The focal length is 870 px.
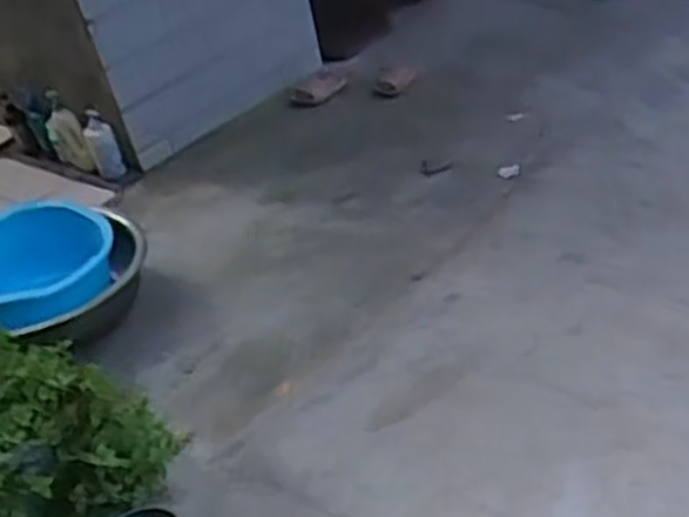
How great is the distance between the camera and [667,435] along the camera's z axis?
65.43 inches

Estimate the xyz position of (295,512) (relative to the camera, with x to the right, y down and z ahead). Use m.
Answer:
(-0.087, 0.486, 1.672)

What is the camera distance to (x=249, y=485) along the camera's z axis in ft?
5.73

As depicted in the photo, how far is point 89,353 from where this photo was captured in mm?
2736

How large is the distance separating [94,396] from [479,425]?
0.74 metres

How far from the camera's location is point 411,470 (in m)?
1.69

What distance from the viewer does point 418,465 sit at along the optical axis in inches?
67.01

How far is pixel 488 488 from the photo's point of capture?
1.60 m

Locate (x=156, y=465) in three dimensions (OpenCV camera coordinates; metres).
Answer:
(-0.353, 0.413, 1.793)

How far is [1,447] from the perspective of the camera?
5.487 feet

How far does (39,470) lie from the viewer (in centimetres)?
168.8

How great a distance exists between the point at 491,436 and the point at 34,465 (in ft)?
2.76

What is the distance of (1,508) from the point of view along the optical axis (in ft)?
5.44

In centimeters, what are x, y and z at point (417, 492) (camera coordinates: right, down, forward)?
(13.9, 44.6, 162.6)
